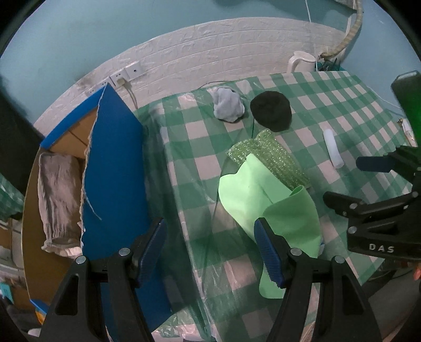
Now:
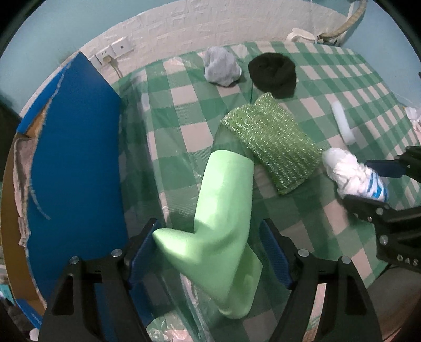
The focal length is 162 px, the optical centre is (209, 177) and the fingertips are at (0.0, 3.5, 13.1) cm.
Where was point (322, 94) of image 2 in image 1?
[316, 122]
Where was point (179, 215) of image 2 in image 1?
[194, 229]
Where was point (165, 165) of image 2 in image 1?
[183, 189]
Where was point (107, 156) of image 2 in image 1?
[135, 180]
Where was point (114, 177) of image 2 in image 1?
[141, 197]
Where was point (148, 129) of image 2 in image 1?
[168, 160]
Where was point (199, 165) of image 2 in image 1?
[210, 190]
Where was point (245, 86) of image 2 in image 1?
[248, 121]
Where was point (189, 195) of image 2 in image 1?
[202, 214]
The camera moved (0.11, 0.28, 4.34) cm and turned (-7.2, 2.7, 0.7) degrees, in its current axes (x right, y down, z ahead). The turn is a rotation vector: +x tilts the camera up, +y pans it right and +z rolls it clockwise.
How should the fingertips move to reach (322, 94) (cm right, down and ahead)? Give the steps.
Match in image 1: (316, 122)
Lens distortion: too large to triangulate
Depth ≈ 18.4 cm
Right of the camera ≈ 18.0 cm
Down from the camera ≈ -13.2 cm
From the fingertips = (right, down, depth) - fingertips = (18.0, -13.2, 18.4) - (0.0, 3.5, 13.1) = (18.0, -16.7, 5.3) cm
Between the fingers? no
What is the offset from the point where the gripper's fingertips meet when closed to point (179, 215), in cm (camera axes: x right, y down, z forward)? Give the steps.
Match in image 1: (194, 229)
Lens distortion: small
With the camera's turn undone = (194, 229) rotated by (7.2, -2.7, -0.7) degrees = (187, 208)
Shift in x = 187 - 179 = 8 px, too small to triangulate
Depth ≈ 13.3 cm
Right of the camera ≈ -2.6 cm
Down from the camera ≈ 3.2 cm
From the fingertips = (right, down, depth) - fingertips = (-2.6, 3.2, 13.3) - (0.0, 3.5, 13.1) = (-2.6, -0.3, 0.2) cm
Between the fingers? maybe
